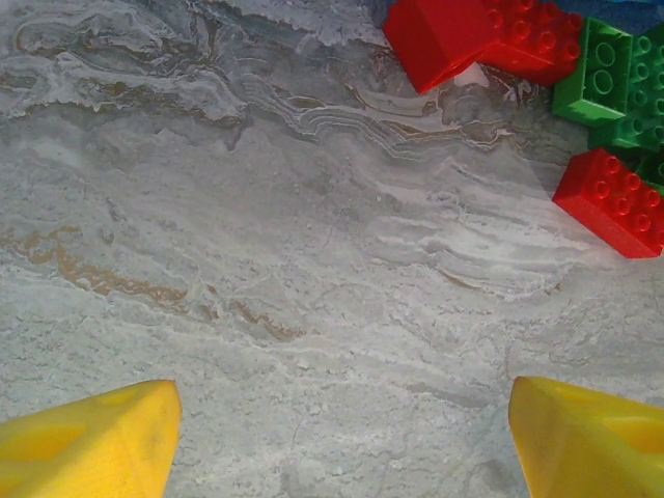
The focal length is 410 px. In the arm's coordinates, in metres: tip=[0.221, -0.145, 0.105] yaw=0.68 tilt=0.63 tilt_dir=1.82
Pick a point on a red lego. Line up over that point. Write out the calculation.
Red lego: at (611, 202)
Where the gripper would land: (282, 350)
Error right in the picture ≈ 0.171 m
Error up in the picture ≈ 0.073 m
Picture right, in the arm's axes = (cos(yaw), sin(yaw)) = (cos(0.68), sin(0.68)) = (0.778, 0.629)
Picture up, in the arm's axes = (-sin(yaw), cos(yaw)) = (-0.629, 0.778)
Move = error right × picture right + error up × picture up = 0.171 × (0.778, 0.629) + 0.073 × (-0.629, 0.778) = (0.087, 0.164) m
Goal = tip + move = (0.221, -0.145) + (0.087, 0.164) = (0.308, 0.019) m
Length of the move = √(0.087² + 0.164²) = 0.186 m
Lined up before moving (within 0.02 m)? 0.186 ≥ 0.02, so no
